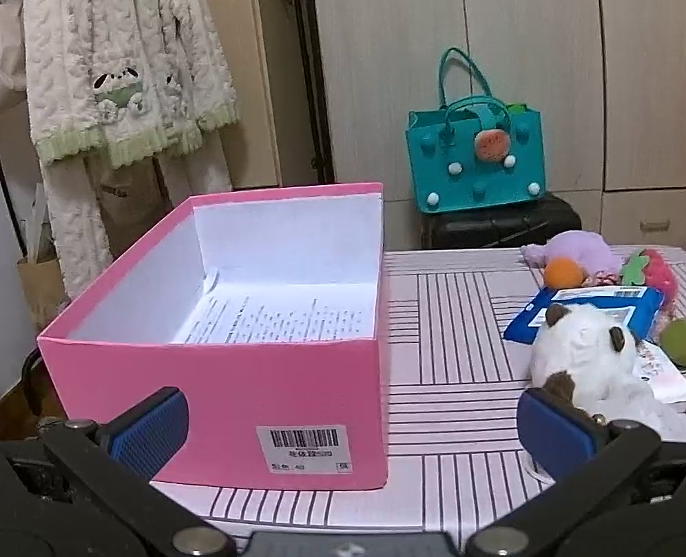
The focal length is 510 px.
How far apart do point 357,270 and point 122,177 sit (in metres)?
1.076

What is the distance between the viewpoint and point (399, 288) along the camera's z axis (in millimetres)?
528

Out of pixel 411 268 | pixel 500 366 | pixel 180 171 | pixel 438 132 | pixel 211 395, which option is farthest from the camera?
pixel 180 171

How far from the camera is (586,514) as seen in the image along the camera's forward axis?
0.200ft

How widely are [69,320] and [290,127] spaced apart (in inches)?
46.63

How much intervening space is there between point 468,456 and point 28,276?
1367 mm

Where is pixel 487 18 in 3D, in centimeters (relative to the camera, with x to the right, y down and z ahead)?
(33.8, -60.7, 105.8)

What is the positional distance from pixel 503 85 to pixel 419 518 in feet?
3.606

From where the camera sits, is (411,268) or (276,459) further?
(411,268)

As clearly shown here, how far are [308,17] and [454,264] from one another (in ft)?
2.881

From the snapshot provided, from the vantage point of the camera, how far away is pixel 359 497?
0.934 ft

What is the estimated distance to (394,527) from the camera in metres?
0.262

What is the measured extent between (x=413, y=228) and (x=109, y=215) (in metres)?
0.891

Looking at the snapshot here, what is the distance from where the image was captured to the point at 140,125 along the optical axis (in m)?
0.953

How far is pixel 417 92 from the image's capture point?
1.149 meters

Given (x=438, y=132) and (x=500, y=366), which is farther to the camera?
(x=438, y=132)

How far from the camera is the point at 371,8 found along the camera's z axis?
3.506ft

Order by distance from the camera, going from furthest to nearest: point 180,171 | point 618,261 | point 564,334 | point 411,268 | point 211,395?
1. point 180,171
2. point 411,268
3. point 618,261
4. point 564,334
5. point 211,395

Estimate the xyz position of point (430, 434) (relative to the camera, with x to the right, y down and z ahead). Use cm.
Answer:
(5.8, 10.4, 32.9)

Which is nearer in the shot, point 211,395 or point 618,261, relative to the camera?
point 211,395

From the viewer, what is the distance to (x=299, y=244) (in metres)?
0.523

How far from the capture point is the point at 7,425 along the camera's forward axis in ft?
4.122

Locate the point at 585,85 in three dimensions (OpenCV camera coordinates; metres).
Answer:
(0.597, -0.474, 1.103)
